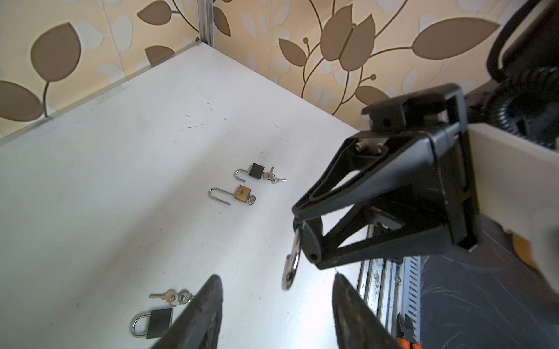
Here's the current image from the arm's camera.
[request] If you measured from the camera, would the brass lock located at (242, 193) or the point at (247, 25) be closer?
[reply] the brass lock located at (242, 193)
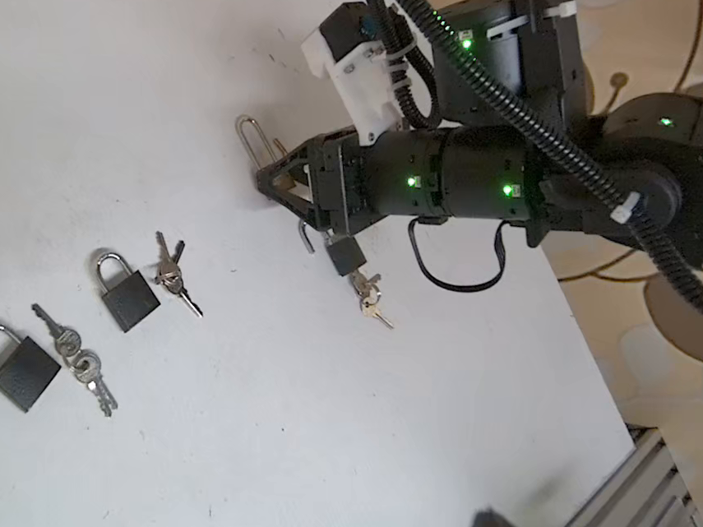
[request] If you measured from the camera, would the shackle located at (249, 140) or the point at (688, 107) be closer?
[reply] the point at (688, 107)
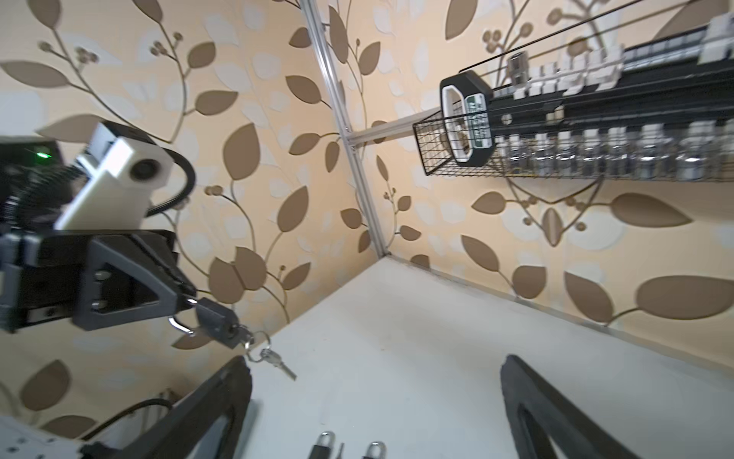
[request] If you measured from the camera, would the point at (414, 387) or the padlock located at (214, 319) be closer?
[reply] the padlock located at (214, 319)
